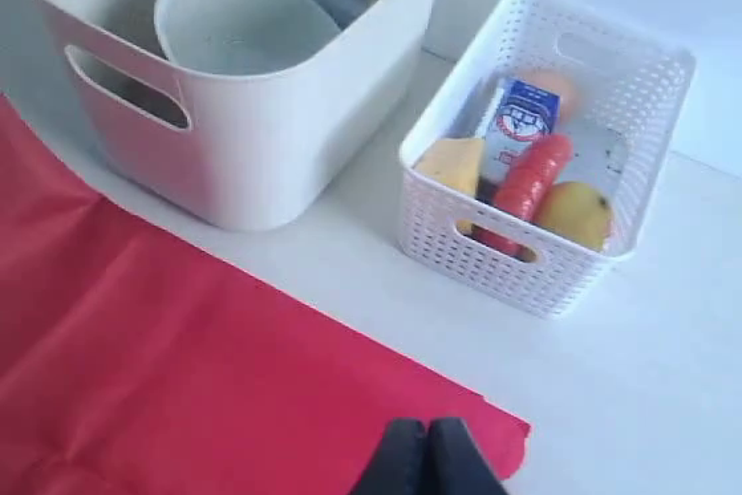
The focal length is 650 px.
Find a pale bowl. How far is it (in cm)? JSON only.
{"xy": [240, 32], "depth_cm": 45.1}
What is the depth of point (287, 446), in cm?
36.3
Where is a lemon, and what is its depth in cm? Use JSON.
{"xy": [578, 211], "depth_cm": 41.1}
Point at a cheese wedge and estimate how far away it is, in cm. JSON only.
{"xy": [451, 166], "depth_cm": 39.5}
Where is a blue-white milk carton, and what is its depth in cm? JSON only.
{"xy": [524, 118], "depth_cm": 45.7}
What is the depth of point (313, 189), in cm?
44.1
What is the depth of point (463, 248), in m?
0.410
